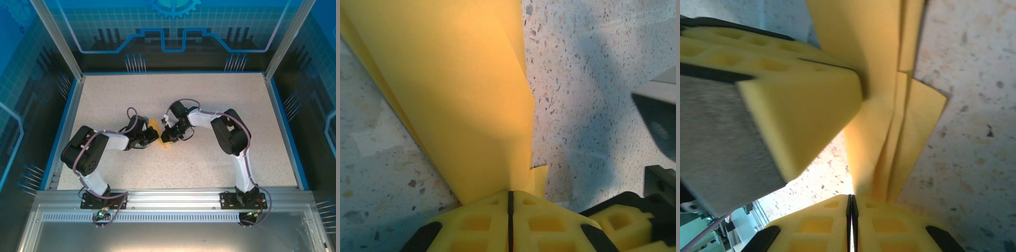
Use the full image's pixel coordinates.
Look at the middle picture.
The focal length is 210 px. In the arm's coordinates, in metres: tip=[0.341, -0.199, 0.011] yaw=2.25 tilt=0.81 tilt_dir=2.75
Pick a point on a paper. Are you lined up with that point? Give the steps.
Paper: at (460, 94)
Going straight down, the gripper lands at: (505, 198)
Error right in the image ≈ -0.025 m
Error up in the image ≈ 0.047 m
Image right, in the arm's axes = (cos(yaw), sin(yaw)) = (cos(2.25), sin(2.25)) = (-0.628, 0.778)
Image up, in the arm's axes = (-sin(yaw), cos(yaw)) = (-0.778, -0.628)
Move = error right · image right + error up · image up = -0.025 · (-0.628, 0.778) + 0.047 · (-0.778, -0.628) = (-0.021, -0.049) m
Goal = tip + move = (0.341, -0.199) + (-0.021, -0.049) = (0.320, -0.248) m
Length of the move = √((-0.021)² + (-0.049)²) = 0.053 m
Lined up (within 0.02 m)? 0.053 ≥ 0.02, so no
